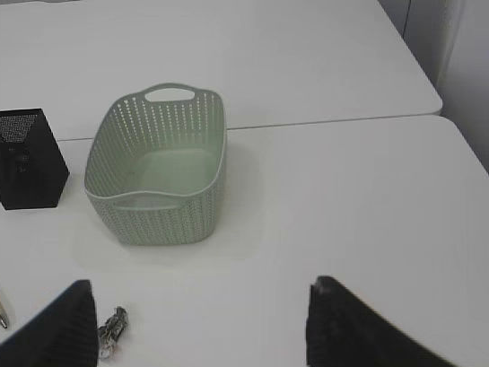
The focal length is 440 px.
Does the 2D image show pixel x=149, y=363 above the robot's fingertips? No.
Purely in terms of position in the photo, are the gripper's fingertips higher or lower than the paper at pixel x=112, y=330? In the photo, the gripper's fingertips appear higher than the paper at pixel x=112, y=330.
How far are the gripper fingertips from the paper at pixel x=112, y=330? Close to 33.5 centimeters.
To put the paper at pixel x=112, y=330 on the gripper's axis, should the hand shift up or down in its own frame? Move down.
